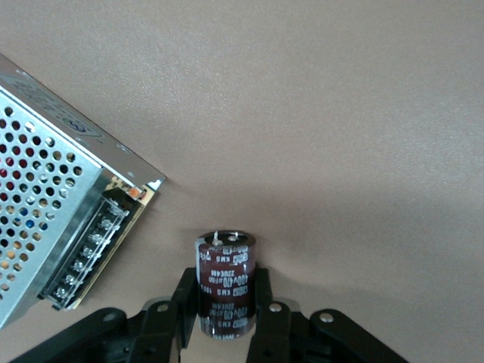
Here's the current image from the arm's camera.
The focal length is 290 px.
Teleop here, how wide is the electrolytic capacitor so I can set the jaws? Answer: roughly 2.7 cm
How far into the scene is the electrolytic capacitor, counting from the camera? Answer: Roughly 13.6 cm.
Please tell me how long the electrolytic capacitor is. Answer: It comes to about 5.2 cm.
Looking at this photo, what's the depth of the perforated power supply? Answer: 13.1 cm.
what is distance between the perforated power supply at [45, 226] and the electrolytic capacitor at [225, 261] Answer: Close to 8.3 cm.
